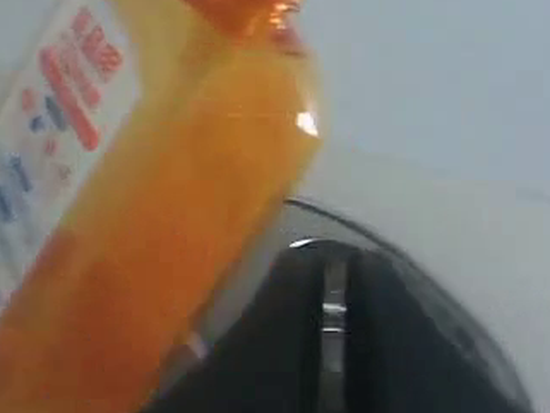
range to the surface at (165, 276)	24.9 centimeters.
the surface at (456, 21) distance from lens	75.3 centimeters.
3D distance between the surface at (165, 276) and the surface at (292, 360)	16.6 centimeters.
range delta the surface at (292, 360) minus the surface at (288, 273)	-2.2 centimeters.
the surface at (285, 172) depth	25.1 centimeters.
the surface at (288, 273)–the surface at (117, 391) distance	17.8 centimeters.
